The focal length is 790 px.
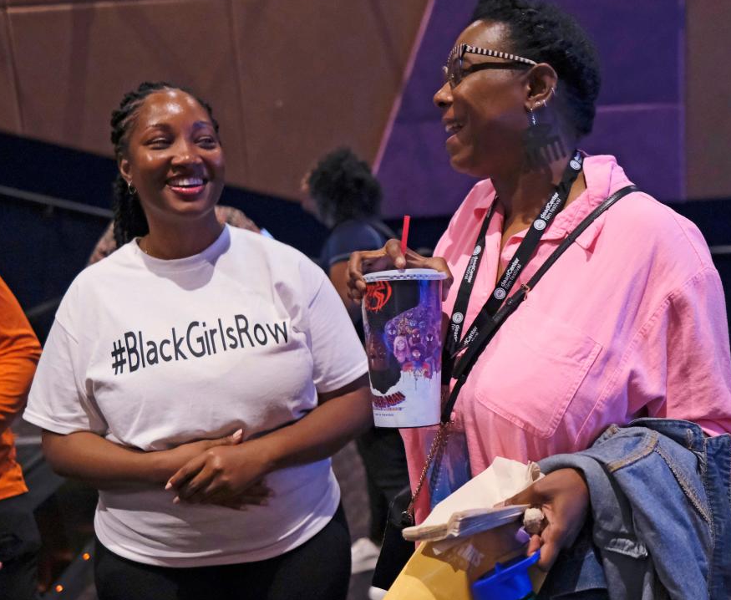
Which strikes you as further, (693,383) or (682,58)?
(682,58)

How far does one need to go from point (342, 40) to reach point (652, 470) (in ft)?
13.1

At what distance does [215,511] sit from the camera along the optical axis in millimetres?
1455

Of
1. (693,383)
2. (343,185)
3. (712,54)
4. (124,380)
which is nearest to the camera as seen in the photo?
(693,383)

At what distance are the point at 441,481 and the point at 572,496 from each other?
290 mm

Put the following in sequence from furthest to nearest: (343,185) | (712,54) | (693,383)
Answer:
(712,54)
(343,185)
(693,383)

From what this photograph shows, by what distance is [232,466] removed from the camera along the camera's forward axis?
54.6 inches

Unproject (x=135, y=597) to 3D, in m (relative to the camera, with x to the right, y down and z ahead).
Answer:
(-0.42, 0.55, 1.45)

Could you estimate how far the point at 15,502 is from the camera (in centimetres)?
182

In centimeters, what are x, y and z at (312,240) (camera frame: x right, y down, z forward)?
(-33, -38, 494)

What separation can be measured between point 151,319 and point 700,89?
159 inches

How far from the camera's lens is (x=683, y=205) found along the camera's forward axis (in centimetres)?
472

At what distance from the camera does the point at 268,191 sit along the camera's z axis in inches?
189

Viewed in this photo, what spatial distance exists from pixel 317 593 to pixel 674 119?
12.9 feet

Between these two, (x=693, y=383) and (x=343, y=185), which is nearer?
(x=693, y=383)

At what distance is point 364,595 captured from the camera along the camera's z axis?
2.91 m

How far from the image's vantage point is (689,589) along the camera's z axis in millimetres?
1032

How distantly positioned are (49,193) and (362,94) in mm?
2087

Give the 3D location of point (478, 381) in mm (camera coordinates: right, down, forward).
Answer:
(165, 119, 1149)

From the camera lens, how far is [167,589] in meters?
1.44

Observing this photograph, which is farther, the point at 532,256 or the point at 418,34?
the point at 418,34

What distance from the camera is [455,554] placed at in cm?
103

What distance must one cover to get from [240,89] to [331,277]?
2273 mm
